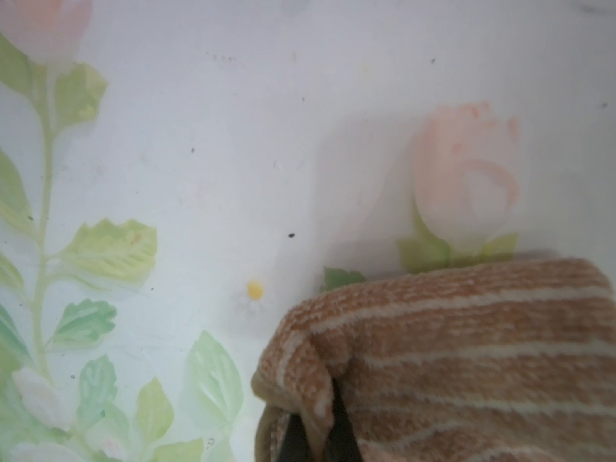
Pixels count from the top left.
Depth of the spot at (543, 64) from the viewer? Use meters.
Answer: About 0.071 meters.
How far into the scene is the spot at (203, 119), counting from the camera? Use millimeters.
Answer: About 94 millimeters.
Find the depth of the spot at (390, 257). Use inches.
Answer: About 3.7 inches.
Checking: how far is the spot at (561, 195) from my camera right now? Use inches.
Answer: About 3.1 inches.
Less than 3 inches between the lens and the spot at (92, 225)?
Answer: No.
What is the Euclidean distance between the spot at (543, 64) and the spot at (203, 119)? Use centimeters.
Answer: About 10.6 centimeters.
